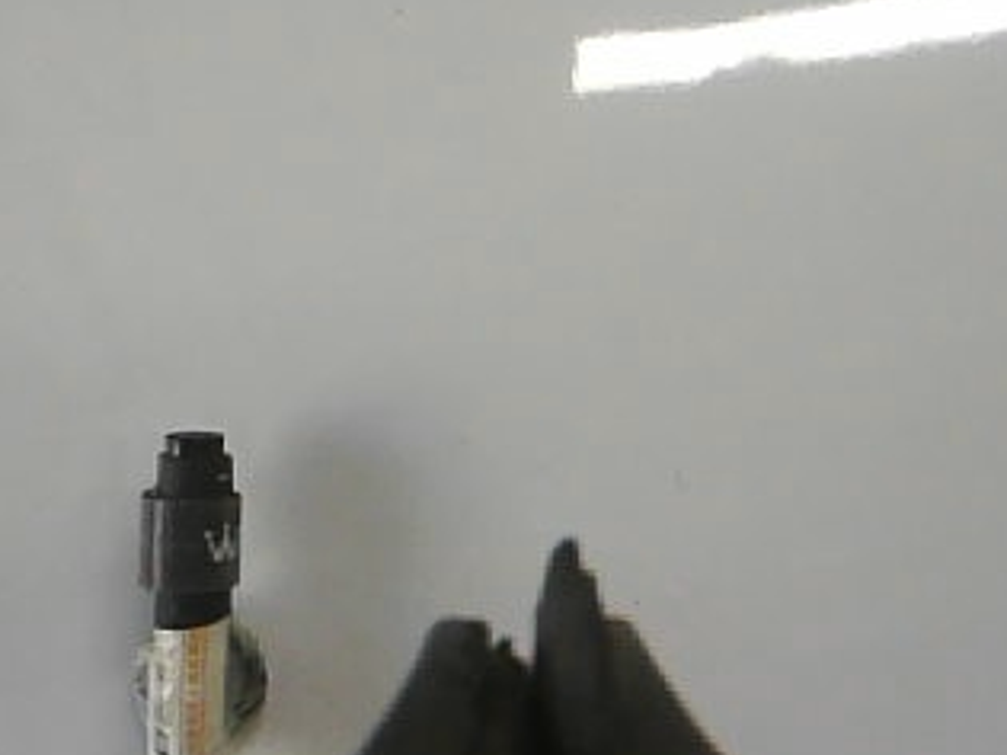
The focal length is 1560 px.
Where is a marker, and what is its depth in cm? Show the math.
Location: (193, 507)
Endpoints: (146, 693), (248, 688)
Apparent size = sqrt((248 - 146)^2 + (693 - 688)^2) = 102 px
Physical size ≈ 2.2 cm
Distance = focal length * physical size / apparent size = 1560 * 2.2 / 102 = 33.6 cm
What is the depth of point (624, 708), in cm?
10.5
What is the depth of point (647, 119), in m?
0.355
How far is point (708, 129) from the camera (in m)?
0.356
